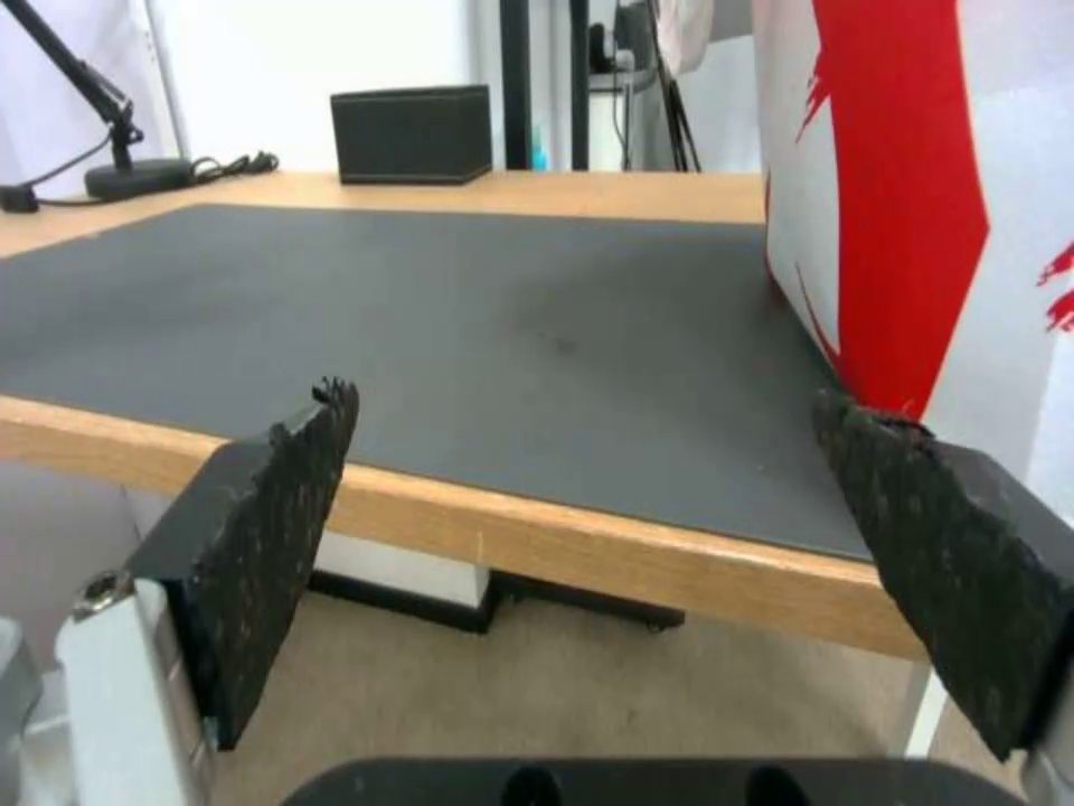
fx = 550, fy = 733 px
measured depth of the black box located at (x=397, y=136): 0.76 metres
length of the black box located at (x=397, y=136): 0.23 metres
